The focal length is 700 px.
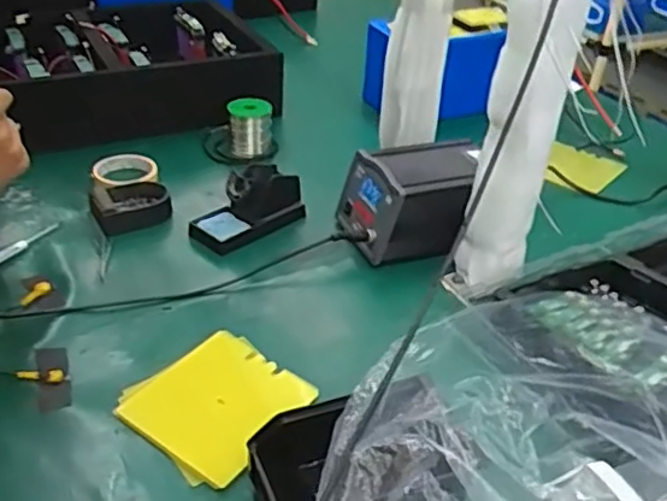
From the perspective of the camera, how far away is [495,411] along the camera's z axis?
0.600 meters

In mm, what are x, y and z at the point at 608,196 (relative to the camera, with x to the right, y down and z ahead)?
(411, -80, 1056)

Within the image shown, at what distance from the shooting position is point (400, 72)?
2.912 feet

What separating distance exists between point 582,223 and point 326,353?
52.0 centimetres

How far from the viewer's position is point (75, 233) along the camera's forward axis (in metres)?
0.888

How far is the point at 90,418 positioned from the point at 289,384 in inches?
7.39

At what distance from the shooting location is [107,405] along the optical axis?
2.127ft

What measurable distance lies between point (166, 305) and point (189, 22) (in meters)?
0.685

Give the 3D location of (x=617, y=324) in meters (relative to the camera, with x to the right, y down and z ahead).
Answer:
(0.296, 0.077, 0.735)

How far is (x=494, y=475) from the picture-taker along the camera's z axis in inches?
21.62

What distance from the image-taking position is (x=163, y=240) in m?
0.888

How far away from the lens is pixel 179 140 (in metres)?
1.102

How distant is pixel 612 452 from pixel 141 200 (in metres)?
0.631

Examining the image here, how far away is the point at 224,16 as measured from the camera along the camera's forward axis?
1357mm

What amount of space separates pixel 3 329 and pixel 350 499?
42.8cm

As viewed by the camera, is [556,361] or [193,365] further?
[193,365]

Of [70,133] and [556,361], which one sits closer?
[556,361]

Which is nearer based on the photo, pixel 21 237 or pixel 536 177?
pixel 536 177

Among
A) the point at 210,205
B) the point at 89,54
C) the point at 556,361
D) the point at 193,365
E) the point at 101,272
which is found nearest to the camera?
the point at 556,361

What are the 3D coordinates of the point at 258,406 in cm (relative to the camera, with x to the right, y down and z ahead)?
(-7.1, 14.7, 65.3)

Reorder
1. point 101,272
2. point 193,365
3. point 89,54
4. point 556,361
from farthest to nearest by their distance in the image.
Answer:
point 89,54 → point 101,272 → point 193,365 → point 556,361

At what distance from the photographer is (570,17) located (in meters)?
0.673

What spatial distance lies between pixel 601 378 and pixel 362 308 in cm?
29.0
